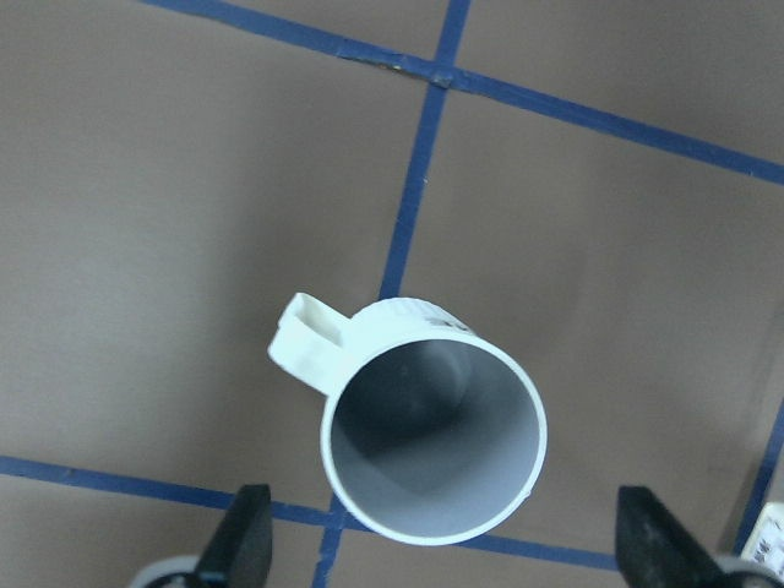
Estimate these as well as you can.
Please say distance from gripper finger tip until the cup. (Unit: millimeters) 159
